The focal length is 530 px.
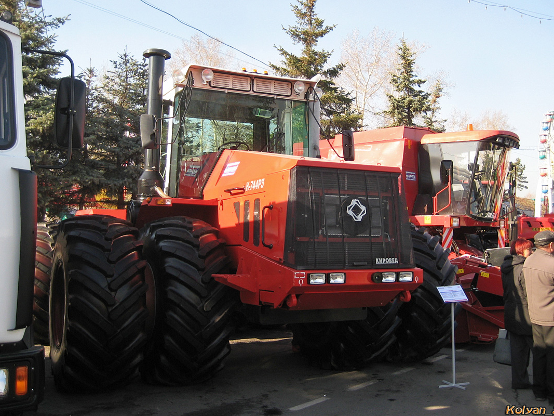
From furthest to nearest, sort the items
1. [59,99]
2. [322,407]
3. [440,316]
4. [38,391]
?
[440,316]
[322,407]
[59,99]
[38,391]

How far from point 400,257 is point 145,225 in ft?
8.93

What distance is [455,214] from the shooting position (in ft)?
37.1

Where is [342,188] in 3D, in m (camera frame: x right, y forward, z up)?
(0.59, 4.82, 0.18)

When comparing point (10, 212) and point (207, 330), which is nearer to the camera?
point (10, 212)

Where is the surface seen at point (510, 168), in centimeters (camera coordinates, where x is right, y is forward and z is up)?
(539, 1225, 92)

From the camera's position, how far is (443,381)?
5.50 meters

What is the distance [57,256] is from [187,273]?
1206 millimetres

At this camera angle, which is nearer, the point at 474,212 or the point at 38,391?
the point at 38,391

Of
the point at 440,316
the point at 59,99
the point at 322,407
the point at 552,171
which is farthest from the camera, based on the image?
the point at 552,171

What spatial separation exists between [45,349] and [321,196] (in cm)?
447

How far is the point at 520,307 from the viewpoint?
5200 millimetres

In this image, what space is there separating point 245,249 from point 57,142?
209 cm

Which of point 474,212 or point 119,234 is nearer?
point 119,234

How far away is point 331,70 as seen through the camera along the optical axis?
893 inches

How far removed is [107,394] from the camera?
4849mm

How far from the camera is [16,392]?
2.79m

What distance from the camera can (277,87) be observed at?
6719mm

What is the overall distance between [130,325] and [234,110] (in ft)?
9.95

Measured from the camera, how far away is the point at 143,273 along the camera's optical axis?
192 inches

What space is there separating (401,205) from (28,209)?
129 inches

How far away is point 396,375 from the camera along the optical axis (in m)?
5.76

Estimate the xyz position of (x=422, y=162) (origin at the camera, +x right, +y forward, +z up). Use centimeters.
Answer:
(322, 1179, 101)
